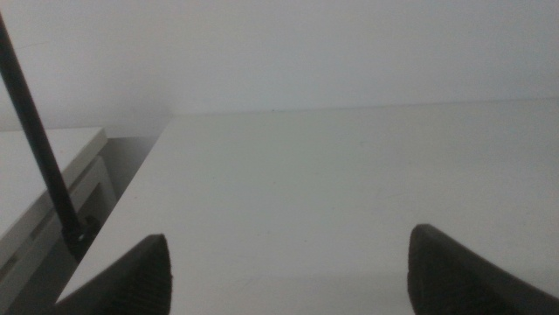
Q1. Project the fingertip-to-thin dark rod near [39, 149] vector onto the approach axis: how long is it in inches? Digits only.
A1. 12.0

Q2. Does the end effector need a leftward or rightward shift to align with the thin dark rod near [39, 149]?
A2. left

